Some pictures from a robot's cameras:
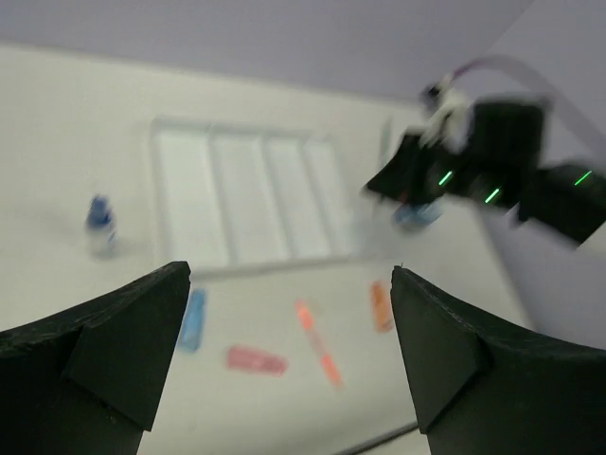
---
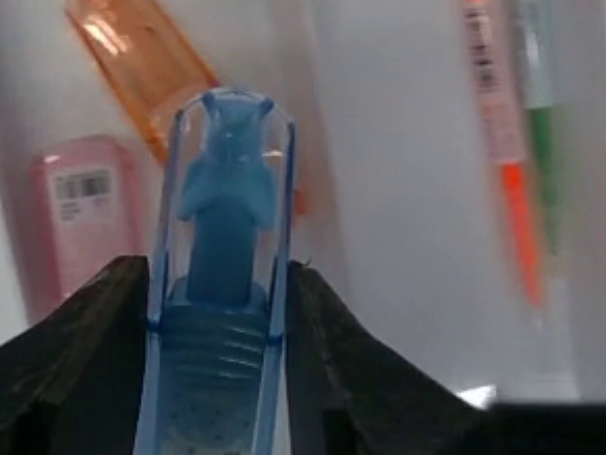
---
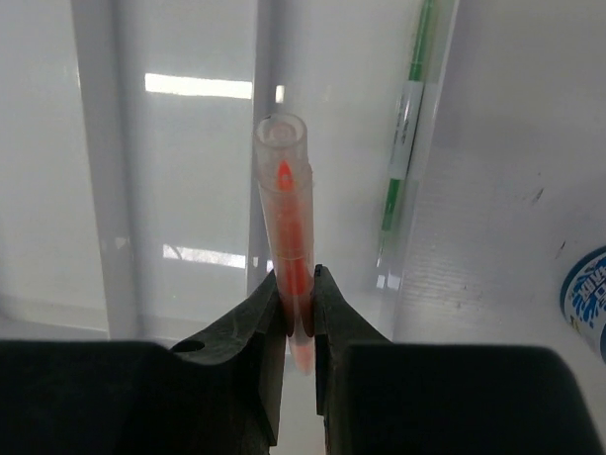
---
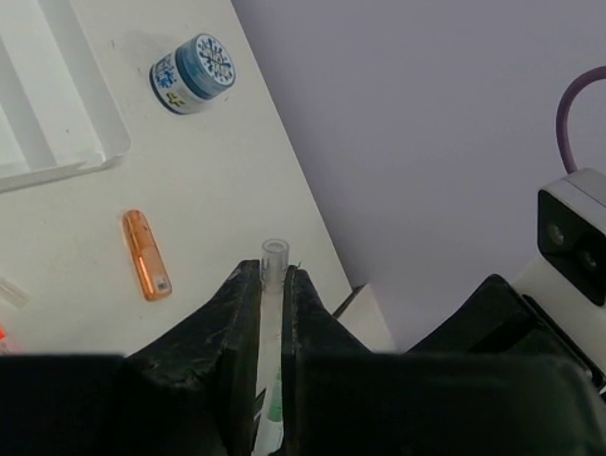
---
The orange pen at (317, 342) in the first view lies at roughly 55 centimetres from the camera.
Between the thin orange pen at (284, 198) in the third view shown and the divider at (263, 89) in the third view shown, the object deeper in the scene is the divider.
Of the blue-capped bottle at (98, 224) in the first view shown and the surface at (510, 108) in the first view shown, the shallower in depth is the surface at (510, 108) in the first view shown.
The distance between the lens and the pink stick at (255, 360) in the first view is 50 centimetres.
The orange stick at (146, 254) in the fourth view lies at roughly 44 centimetres from the camera.
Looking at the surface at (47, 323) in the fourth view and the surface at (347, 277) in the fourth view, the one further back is the surface at (347, 277) in the fourth view.
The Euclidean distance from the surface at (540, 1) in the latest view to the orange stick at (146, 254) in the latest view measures 57 centimetres.
